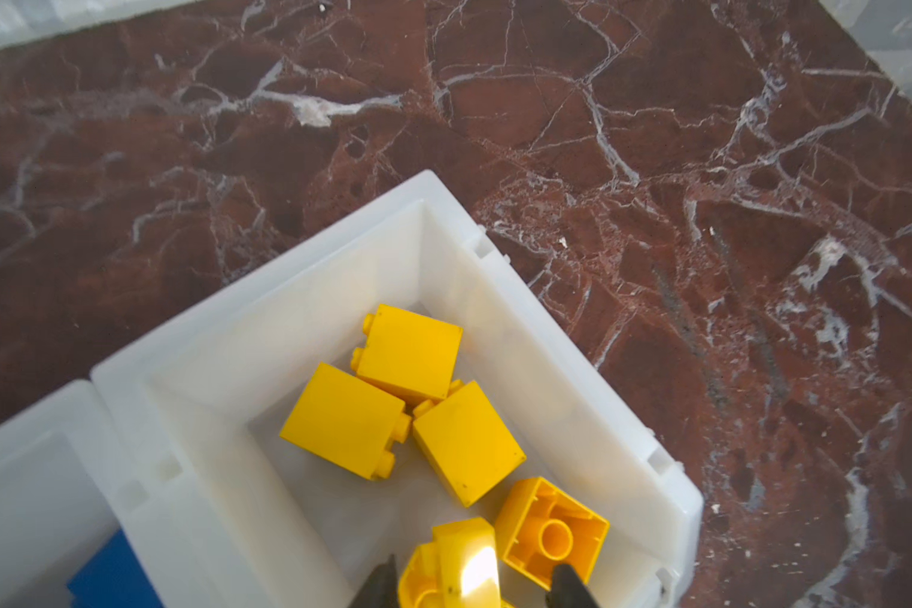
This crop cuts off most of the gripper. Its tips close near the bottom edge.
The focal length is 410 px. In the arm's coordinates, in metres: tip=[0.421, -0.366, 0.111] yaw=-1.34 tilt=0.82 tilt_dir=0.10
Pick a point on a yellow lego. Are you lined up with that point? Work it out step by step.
Yellow lego: at (346, 422)
Where the gripper would land, going straight down: (449, 563)
Offset right in the picture ≈ -0.041 m
Offset up in the picture ≈ 0.049 m
Picture right, in the arm's axes = (cos(yaw), sin(yaw)) = (cos(-1.34), sin(-1.34)) = (0.229, -0.973)
Picture up, in the arm's axes = (-sin(yaw), cos(yaw)) = (0.973, 0.229)
Move = offset right * picture right + offset up * picture up = -0.041 * (0.229, -0.973) + 0.049 * (0.973, 0.229) = (0.038, 0.051) m
Target = tip + move = (0.421, -0.366) + (0.038, 0.051) = (0.459, -0.315) m
Distance to move = sqrt(0.038^2 + 0.051^2) = 0.064 m
Lined up (within 0.02 m)? 0.064 >= 0.02, so no
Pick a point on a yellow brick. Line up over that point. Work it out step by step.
Yellow brick: at (406, 360)
Where the gripper would land, going straight down: (449, 563)
Offset right in the picture ≈ -0.019 m
Offset up in the picture ≈ 0.073 m
Picture right, in the arm's axes = (cos(yaw), sin(yaw)) = (cos(-1.34), sin(-1.34)) = (0.229, -0.973)
Picture up, in the arm's axes = (-sin(yaw), cos(yaw)) = (0.973, 0.229)
Move = offset right * picture right + offset up * picture up = -0.019 * (0.229, -0.973) + 0.073 * (0.973, 0.229) = (0.067, 0.035) m
Target = tip + move = (0.421, -0.366) + (0.067, 0.035) = (0.488, -0.331) m
Distance to move = sqrt(0.067^2 + 0.035^2) = 0.076 m
Lined up before moving (within 0.02 m)? 0.076 >= 0.02, so no
